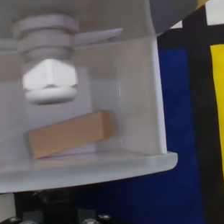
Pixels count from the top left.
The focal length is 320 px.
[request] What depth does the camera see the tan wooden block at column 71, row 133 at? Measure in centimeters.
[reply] approx. 28.3 centimeters
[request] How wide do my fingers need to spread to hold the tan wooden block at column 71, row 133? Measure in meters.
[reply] approx. 0.027 meters
